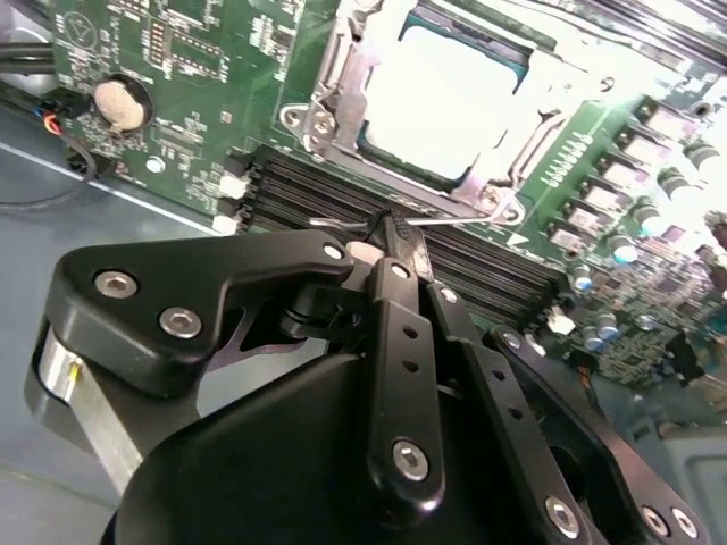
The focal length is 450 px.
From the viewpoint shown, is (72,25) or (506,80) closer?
(506,80)

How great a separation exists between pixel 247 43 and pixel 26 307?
12.0 cm

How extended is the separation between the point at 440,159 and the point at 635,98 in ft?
0.218

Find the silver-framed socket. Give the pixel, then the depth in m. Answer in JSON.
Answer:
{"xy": [331, 74], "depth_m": 0.155}

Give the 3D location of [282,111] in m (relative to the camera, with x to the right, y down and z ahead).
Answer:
(-0.031, -0.060, 0.172)

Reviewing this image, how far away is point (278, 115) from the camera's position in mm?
175

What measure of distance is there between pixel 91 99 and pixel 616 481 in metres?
0.220

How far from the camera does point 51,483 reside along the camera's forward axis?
12.2 centimetres

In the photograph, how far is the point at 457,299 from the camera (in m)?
0.132

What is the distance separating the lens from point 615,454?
9.3cm

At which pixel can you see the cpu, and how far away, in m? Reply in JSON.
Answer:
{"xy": [443, 102], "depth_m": 0.152}

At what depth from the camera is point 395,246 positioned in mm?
142

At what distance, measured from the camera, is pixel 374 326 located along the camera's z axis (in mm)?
95

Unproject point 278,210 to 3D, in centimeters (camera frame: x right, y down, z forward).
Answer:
(-3.7, -2.6, 19.8)

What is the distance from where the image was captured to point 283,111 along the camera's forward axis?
0.565 ft

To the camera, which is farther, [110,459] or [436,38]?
[436,38]

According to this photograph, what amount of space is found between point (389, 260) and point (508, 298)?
0.337 feet

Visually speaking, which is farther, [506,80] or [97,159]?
[97,159]

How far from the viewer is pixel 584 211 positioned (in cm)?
16.8

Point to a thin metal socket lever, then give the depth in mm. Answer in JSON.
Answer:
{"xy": [454, 219], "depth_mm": 184}

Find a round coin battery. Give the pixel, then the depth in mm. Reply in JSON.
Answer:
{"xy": [120, 102], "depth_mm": 176}
